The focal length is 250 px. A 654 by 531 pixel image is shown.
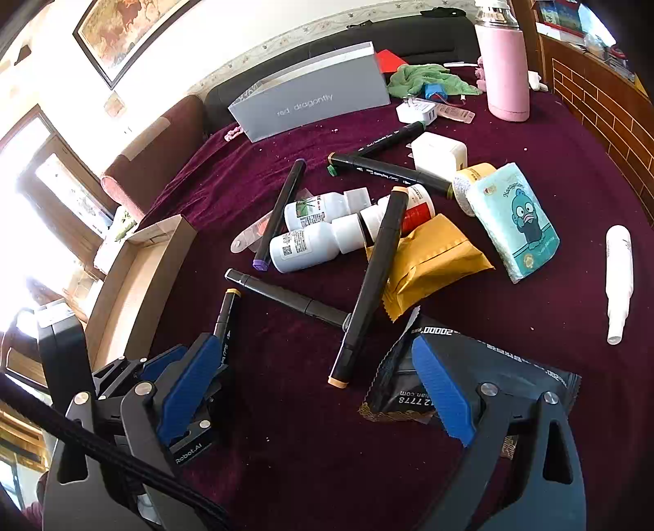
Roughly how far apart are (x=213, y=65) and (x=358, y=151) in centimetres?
176.3

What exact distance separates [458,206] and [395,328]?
0.399ft

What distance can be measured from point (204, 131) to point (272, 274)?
171.2 cm

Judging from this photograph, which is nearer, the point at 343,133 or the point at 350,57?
the point at 343,133

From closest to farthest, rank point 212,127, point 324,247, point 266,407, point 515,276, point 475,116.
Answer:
point 515,276
point 266,407
point 324,247
point 475,116
point 212,127

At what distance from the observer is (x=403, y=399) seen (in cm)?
10.7

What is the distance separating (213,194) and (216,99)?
142.2cm

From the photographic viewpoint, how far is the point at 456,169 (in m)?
0.180

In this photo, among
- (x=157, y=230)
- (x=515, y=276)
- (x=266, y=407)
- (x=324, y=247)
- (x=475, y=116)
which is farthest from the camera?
(x=157, y=230)

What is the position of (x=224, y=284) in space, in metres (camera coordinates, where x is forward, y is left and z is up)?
(0.255, 0.095, -0.017)

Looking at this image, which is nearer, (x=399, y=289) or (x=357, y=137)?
(x=399, y=289)

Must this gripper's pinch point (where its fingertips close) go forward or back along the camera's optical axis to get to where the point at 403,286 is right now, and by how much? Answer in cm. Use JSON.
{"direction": "forward", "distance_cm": 2.1}

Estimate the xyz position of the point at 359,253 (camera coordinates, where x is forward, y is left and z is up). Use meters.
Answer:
(0.207, -0.038, 0.012)

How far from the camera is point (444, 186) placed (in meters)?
0.195

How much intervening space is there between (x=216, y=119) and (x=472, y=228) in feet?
5.601

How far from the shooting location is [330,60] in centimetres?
41.0

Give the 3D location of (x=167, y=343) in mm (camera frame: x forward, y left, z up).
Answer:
(241, 165, -85)

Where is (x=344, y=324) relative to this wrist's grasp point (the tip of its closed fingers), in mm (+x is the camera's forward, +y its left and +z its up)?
(34, -19, -1)

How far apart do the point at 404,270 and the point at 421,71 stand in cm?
44.1

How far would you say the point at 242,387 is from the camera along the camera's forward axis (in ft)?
0.589

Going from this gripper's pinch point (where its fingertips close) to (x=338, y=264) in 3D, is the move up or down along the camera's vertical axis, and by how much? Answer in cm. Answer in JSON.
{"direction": "up", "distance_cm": 4.0}

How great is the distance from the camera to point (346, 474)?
0.382ft

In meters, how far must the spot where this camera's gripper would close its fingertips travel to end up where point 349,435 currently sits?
0.072

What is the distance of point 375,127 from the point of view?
31.3 centimetres

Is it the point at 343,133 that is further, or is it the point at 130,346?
the point at 343,133

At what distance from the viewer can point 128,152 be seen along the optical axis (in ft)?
3.366

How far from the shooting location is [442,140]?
183 mm
